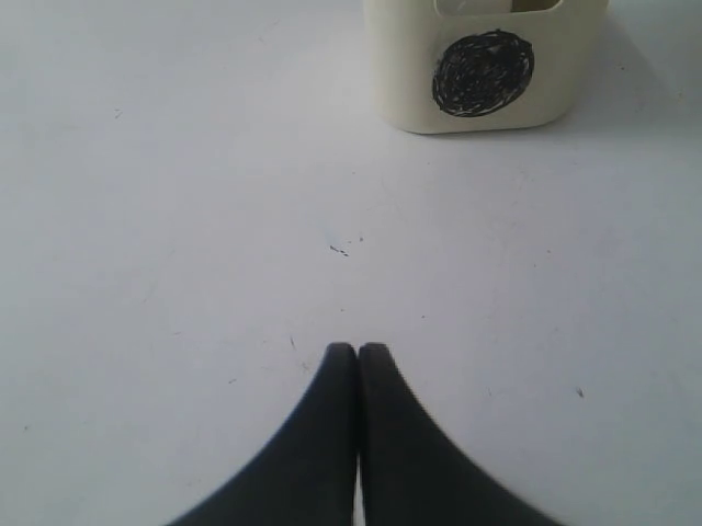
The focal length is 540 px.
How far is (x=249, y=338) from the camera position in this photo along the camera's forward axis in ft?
0.909

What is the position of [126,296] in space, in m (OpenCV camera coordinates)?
(-0.124, 0.032, 0.302)

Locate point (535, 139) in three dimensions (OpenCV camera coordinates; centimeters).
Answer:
(13.5, -7.2, 39.4)

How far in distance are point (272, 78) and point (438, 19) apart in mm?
206

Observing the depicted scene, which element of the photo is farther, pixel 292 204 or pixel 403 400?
pixel 292 204

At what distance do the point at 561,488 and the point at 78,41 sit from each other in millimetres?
603

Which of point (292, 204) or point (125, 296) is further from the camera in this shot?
point (292, 204)

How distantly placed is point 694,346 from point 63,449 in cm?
29.3

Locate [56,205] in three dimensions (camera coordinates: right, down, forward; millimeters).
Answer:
(-197, -22, 367)

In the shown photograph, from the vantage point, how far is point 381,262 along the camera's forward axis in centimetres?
31.2

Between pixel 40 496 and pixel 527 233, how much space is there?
0.276 metres

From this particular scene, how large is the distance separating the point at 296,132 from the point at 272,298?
6.77 inches

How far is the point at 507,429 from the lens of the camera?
0.768ft

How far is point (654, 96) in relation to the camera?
42.5cm

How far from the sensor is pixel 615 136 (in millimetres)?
391

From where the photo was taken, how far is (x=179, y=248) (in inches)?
12.99

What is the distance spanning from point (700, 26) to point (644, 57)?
0.089m

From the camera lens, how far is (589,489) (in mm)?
214

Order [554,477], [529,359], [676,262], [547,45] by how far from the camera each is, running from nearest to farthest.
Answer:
1. [554,477]
2. [529,359]
3. [676,262]
4. [547,45]

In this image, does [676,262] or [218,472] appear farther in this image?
[676,262]

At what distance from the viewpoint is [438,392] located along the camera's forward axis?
24.8 centimetres

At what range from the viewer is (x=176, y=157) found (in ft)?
1.329

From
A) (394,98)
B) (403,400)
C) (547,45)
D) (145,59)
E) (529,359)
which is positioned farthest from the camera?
(145,59)
